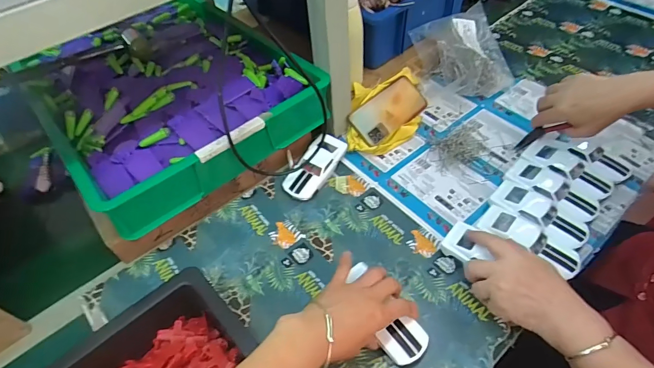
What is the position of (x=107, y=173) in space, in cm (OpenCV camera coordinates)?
(-29.9, -1.4, 52.0)

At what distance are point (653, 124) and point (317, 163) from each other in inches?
22.74

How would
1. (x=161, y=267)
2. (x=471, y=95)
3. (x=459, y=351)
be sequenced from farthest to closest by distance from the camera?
(x=471, y=95) → (x=161, y=267) → (x=459, y=351)

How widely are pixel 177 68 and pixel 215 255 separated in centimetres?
31.7

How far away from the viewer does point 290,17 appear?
2.737 feet

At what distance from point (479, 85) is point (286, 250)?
47.1cm

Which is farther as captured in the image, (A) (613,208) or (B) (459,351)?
(A) (613,208)

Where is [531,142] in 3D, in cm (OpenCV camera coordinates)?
(33.5, -6.8, 62.3)

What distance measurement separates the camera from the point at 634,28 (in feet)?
2.742

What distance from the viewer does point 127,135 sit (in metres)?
0.561

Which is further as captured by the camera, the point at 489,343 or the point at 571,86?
the point at 571,86

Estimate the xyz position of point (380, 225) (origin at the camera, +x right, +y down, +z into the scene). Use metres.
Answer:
(0.081, 0.063, 0.574)

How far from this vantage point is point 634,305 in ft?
1.765

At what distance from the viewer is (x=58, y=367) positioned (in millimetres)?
383

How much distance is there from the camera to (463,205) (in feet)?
1.925

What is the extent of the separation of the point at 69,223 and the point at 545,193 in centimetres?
78.9

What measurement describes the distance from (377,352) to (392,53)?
52.1cm

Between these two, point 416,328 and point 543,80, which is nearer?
point 416,328

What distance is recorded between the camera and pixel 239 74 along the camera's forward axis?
1.978 feet

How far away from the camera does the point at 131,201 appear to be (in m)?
0.468

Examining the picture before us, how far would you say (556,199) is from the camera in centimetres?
55.1

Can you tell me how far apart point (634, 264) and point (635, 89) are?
0.258m

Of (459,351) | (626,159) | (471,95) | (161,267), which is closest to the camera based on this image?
(459,351)
